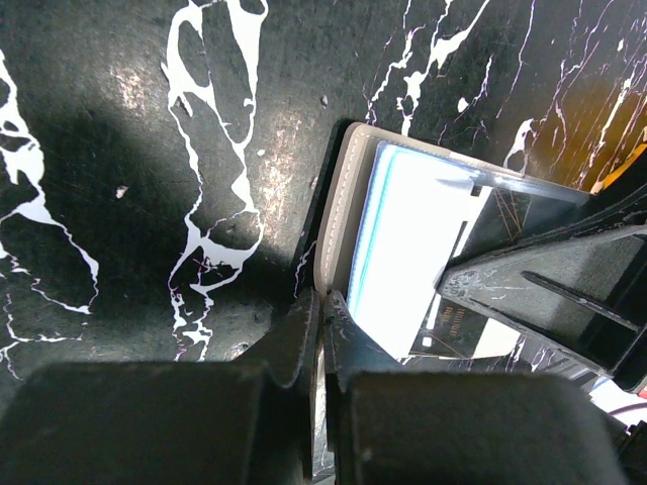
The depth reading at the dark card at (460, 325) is 19.7 centimetres.
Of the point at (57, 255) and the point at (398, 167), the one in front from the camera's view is the point at (57, 255).
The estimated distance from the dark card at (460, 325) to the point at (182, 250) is 14.2 centimetres.
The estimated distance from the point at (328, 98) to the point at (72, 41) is 6.7 centimetres.
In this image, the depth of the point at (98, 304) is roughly 10.5 centimetres.
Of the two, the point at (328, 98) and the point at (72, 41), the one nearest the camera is the point at (72, 41).
